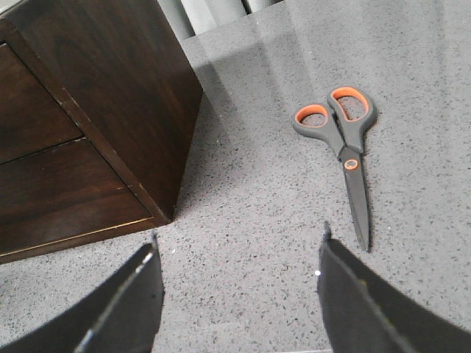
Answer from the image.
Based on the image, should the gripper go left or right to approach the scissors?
right

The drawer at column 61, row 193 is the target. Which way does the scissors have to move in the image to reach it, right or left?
left

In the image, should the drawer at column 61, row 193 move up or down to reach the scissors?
up

